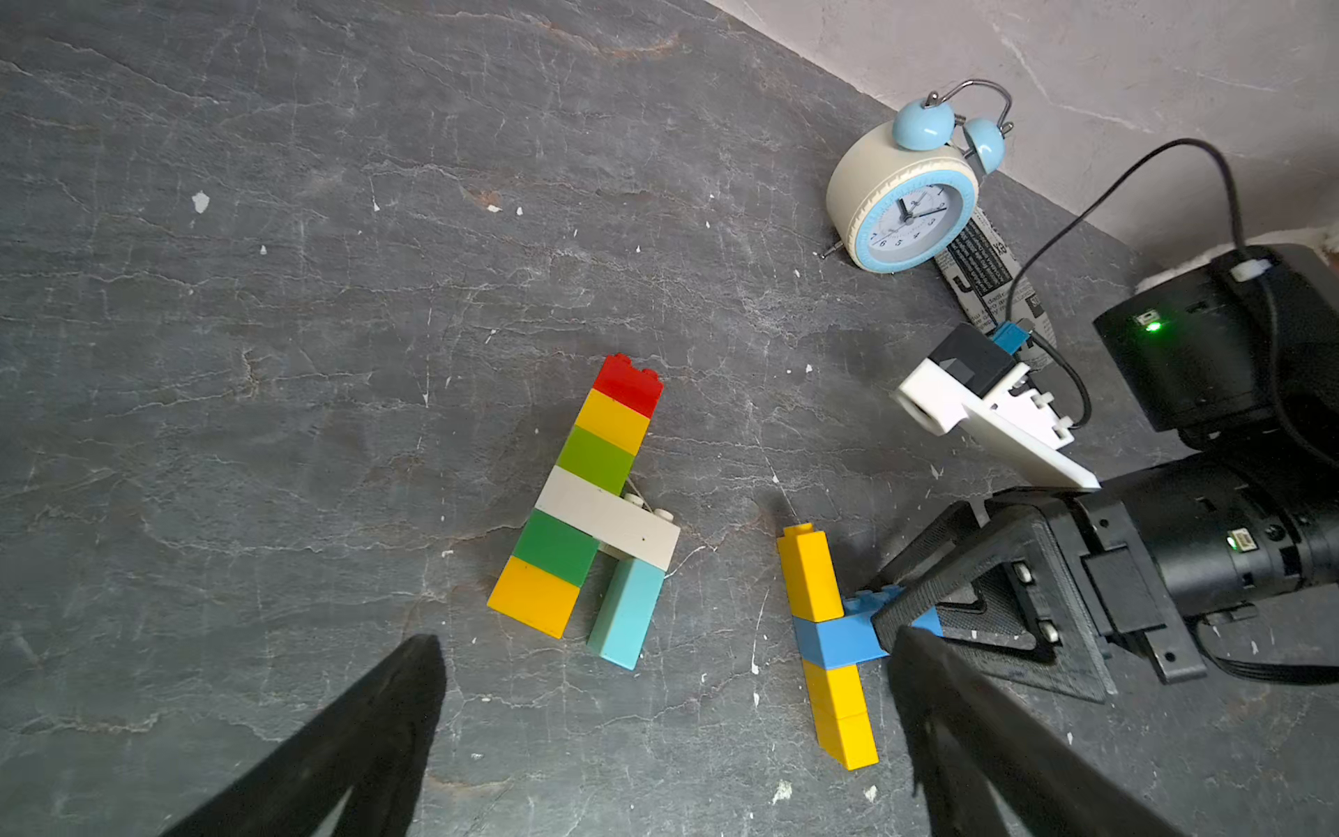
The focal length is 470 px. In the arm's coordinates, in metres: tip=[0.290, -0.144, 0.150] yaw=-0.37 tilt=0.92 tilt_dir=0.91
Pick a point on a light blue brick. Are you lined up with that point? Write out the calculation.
Light blue brick: pixel (625, 616)
Where the gripper would land if lowered straight down: (561, 636)
Error right in the image ≈ 0.021 m
Error up in the image ≈ 0.007 m
Image right, in the arm's axes = (cos(yaw), sin(yaw)) = (cos(-0.37), sin(-0.37)) = (0.932, -0.362)
Image up, in the arm's axes = (-sin(yaw), cos(yaw)) = (0.362, 0.932)
Move = error right * image right + error up * image up = 0.021 * (0.932, -0.362) + 0.007 * (0.362, 0.932) = (0.022, -0.001) m
New position = tip + move = (0.290, -0.144) + (0.022, -0.001) = (0.312, -0.145) m
Length of the move = sqrt(0.022^2 + (-0.001)^2) = 0.022 m
Lined up (within 0.02 m)? 0.022 >= 0.02, so no
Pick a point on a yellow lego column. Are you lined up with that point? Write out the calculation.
Yellow lego column: pixel (812, 572)
Where the gripper would land if lowered straight down: (561, 636)
Error right in the image ≈ 0.119 m
Error up in the image ≈ 0.026 m
Image right, in the arm's axes = (cos(yaw), sin(yaw)) = (cos(-0.37), sin(-0.37)) = (0.932, -0.362)
Image up, in the arm's axes = (-sin(yaw), cos(yaw)) = (0.362, 0.932)
Move = error right * image right + error up * image up = 0.119 * (0.932, -0.362) + 0.026 * (0.362, 0.932) = (0.120, -0.019) m
New position = tip + move = (0.290, -0.144) + (0.120, -0.019) = (0.410, -0.163) m
Length of the move = sqrt(0.120^2 + (-0.019)^2) = 0.121 m
Lined up (within 0.02 m)? 0.121 >= 0.02, so no
